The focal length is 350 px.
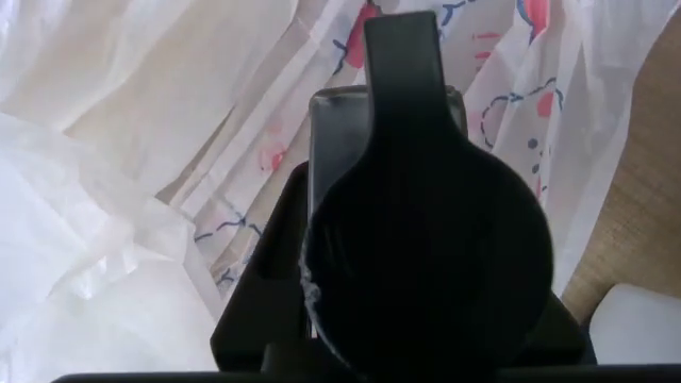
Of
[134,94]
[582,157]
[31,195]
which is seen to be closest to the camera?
[31,195]

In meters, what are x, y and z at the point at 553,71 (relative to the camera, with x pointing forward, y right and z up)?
(0.156, 0.096, 0.053)

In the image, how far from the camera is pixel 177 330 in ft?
0.401

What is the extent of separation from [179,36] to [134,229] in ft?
0.325

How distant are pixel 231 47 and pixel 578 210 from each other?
7.20 inches

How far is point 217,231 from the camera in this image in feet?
0.622

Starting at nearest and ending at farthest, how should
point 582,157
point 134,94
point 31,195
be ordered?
1. point 31,195
2. point 582,157
3. point 134,94

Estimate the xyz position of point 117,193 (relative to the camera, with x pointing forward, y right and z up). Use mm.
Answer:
(143, -92, -1)

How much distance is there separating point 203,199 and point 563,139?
0.177 m

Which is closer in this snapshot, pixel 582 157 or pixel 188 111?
pixel 582 157

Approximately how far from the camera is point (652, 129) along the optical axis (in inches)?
7.16

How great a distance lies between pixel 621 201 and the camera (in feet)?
0.581

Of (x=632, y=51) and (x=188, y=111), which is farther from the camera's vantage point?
(x=188, y=111)

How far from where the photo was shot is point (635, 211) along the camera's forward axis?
6.91 inches

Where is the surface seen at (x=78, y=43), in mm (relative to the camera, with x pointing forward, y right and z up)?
(152, -115, 65)

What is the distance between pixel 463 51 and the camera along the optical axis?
0.188 meters

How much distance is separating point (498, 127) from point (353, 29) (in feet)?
0.313

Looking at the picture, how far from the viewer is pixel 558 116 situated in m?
0.149

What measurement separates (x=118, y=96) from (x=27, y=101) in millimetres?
35

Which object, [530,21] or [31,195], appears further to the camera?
[530,21]

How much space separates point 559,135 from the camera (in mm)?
147

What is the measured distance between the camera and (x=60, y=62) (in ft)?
0.500
